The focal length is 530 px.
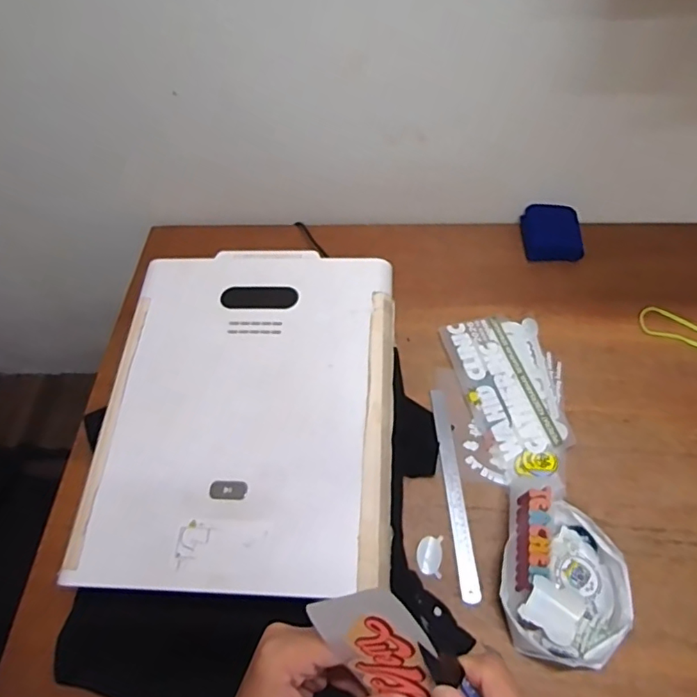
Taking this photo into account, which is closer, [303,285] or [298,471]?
[298,471]

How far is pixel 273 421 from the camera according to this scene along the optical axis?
72.1 centimetres

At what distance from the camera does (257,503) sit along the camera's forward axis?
26.40 inches

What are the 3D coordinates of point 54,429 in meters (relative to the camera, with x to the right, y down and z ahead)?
(-1.030, 0.284, 1.862)

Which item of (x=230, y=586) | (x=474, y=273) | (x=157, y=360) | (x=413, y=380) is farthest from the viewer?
(x=474, y=273)

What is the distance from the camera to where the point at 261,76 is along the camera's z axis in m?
0.942

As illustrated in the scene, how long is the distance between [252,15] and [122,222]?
1.094 metres

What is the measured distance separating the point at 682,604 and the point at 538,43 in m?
0.902

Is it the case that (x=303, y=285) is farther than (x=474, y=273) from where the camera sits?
No

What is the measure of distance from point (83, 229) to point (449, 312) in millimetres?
1292

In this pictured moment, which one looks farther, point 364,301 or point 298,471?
point 364,301

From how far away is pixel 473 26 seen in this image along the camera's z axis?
0.892m

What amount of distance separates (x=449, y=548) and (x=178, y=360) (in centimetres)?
49.2

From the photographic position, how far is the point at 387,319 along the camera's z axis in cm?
82.8

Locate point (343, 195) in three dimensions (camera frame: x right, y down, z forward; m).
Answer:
(-0.011, -0.331, 1.148)

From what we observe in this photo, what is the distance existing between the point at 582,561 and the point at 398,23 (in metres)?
0.881

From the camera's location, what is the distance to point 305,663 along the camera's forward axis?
0.960 feet

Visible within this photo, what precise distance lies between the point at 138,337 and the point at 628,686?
0.837m

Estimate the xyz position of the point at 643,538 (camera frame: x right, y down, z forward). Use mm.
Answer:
(436, 280, 786)

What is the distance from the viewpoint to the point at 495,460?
2.817 ft

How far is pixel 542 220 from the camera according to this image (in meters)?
1.067

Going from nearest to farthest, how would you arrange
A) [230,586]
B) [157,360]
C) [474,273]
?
[230,586] < [157,360] < [474,273]

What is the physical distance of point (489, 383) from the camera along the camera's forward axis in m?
0.929
